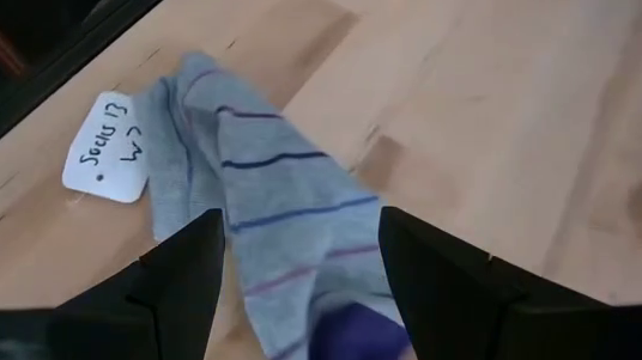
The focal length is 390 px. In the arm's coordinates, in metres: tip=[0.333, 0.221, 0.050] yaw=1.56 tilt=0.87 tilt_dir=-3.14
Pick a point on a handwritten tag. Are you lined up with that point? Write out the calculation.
Handwritten tag: pixel (107, 162)
Going straight down, the gripper lands at: (301, 260)
Error right in the image ~ -0.088 m
Error up in the image ~ 0.047 m
Image right, in the arm's axes = (cos(yaw), sin(yaw)) = (cos(1.56), sin(1.56)) = (0.011, 1.000)
Image up, in the arm's axes = (-sin(yaw), cos(yaw)) = (-1.000, 0.011)
Move = error right * image right + error up * image up = -0.088 * (0.011, 1.000) + 0.047 * (-1.000, 0.011) = (-0.048, -0.087) m
Goal = tip + move = (0.333, 0.221) + (-0.048, -0.087) = (0.285, 0.134) m
Length of the move = sqrt((-0.048)**2 + (-0.087)**2) = 0.099 m
Lined up (within 0.02 m)? 0.099 >= 0.02, so no
